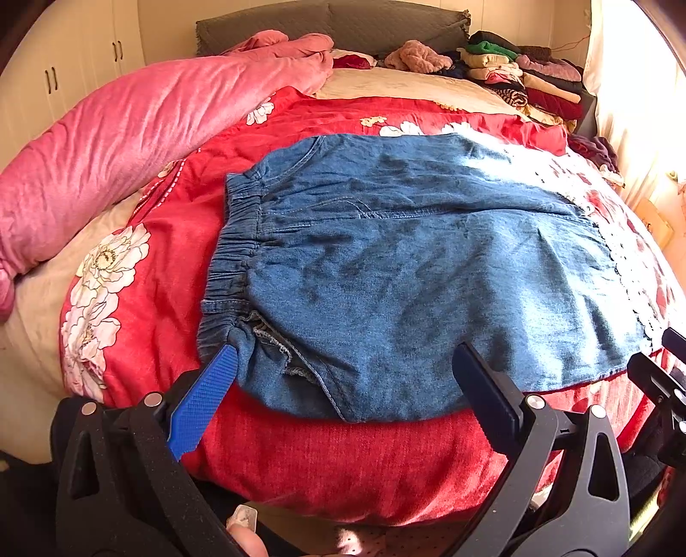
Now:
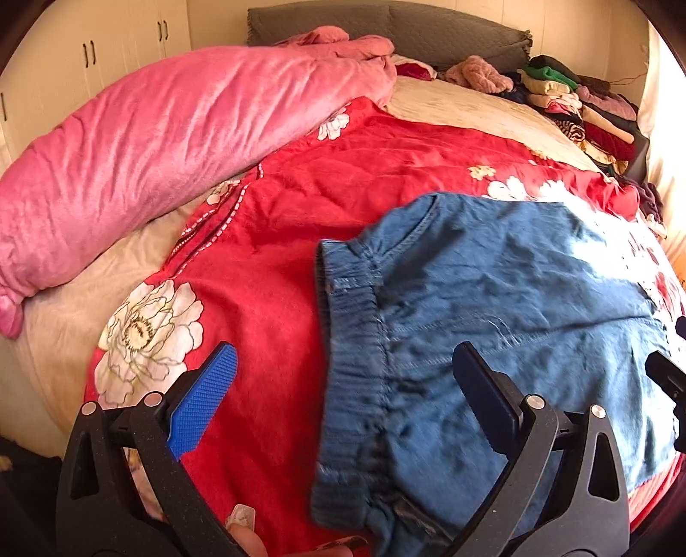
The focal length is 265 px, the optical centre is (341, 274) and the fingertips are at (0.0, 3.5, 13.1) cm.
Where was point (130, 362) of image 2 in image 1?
[98, 277]
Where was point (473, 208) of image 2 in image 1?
[353, 141]
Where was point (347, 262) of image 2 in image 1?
[242, 183]
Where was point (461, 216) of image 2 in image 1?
[339, 147]
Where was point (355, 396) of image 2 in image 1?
[232, 250]
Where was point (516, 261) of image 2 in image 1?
[389, 170]
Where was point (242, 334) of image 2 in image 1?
[171, 239]
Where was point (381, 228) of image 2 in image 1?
[266, 159]
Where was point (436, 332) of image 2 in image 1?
[299, 211]
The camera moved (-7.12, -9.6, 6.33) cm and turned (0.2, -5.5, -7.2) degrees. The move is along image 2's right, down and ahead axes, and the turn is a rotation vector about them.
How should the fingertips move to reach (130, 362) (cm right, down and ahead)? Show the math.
Match in image 1: (98, 277)
Lens distortion: too large to triangulate
Estimated depth ≈ 14.9 cm
Right of the camera ≈ -16.5 cm
Down from the camera ≈ 6.9 cm
Offset = (right, down, depth) − fingertips = (-16.5, 6.9, 14.9) − (0.0, 3.5, 13.1) = (-16.5, 3.4, 1.8) cm
If I closed now, would that point be between the fingertips? no
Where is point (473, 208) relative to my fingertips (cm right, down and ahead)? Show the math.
Match in image 1: (353, 141)
Lens distortion: too large to triangulate
Estimated depth ≈ 24.0 cm
Right of the camera ≈ 13.4 cm
Down from the camera ≈ -6.7 cm
Offset = (right, down, depth) − fingertips = (13.4, -6.7, 24.0) − (0.0, 3.5, 13.1) = (13.4, -10.2, 10.9) cm
If I closed now, would that point be between the fingertips? no
